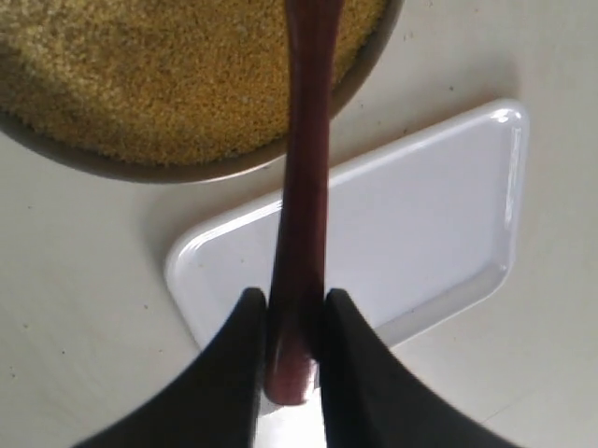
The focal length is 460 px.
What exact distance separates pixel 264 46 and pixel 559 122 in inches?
10.86

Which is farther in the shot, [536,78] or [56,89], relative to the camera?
[536,78]

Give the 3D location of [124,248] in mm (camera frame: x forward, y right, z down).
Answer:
(249, -93, 24)

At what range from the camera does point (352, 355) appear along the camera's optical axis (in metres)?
0.086

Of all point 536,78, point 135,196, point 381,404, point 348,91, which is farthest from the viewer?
point 536,78

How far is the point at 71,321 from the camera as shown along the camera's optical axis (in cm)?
25.8

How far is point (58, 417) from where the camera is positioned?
0.289 m

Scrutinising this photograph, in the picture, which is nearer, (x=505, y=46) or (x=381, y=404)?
(x=381, y=404)

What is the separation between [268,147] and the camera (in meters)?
0.179

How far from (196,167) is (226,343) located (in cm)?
9.6

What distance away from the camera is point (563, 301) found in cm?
50.2

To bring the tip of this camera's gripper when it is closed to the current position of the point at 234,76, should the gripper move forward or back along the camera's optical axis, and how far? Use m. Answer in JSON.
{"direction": "forward", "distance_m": 0.047}

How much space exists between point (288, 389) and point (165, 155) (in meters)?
0.099

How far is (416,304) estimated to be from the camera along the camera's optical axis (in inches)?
15.32

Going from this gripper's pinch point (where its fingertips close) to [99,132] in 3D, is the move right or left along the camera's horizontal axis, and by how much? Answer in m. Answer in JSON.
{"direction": "left", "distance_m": 0.067}

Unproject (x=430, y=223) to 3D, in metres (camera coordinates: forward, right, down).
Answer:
(0.344, 0.100, 0.014)

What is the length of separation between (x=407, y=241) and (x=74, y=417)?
253 millimetres

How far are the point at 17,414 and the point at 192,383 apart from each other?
267 millimetres

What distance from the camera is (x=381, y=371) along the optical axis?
8.2 centimetres

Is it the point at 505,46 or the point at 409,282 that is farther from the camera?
the point at 409,282

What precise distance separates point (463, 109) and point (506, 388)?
1.329 ft

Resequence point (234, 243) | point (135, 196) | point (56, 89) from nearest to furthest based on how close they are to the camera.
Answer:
point (56, 89), point (135, 196), point (234, 243)

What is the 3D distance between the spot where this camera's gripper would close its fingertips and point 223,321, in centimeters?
19.6

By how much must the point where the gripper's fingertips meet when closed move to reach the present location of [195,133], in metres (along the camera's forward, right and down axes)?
(0.048, -0.036, -0.058)

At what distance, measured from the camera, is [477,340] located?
46.5 cm

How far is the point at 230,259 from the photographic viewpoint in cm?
28.2

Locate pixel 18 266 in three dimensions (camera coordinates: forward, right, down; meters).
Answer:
(0.230, -0.138, 0.031)
